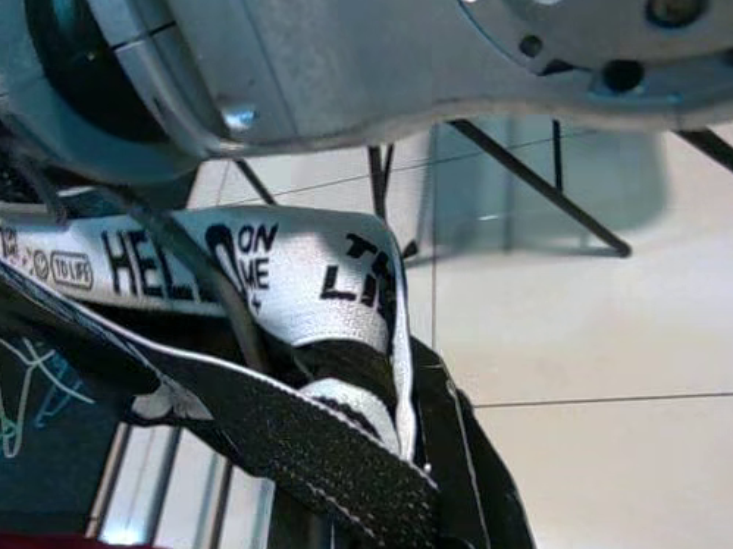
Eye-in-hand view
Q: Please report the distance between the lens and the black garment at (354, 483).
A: The depth is 63 mm.
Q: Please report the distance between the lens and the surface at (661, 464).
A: The depth is 842 mm.
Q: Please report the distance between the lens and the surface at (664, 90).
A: The depth is 117 mm.
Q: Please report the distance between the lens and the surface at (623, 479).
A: The depth is 848 mm.
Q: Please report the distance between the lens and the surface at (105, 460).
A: The depth is 1141 mm.
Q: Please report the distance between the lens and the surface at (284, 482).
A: The depth is 69 mm.
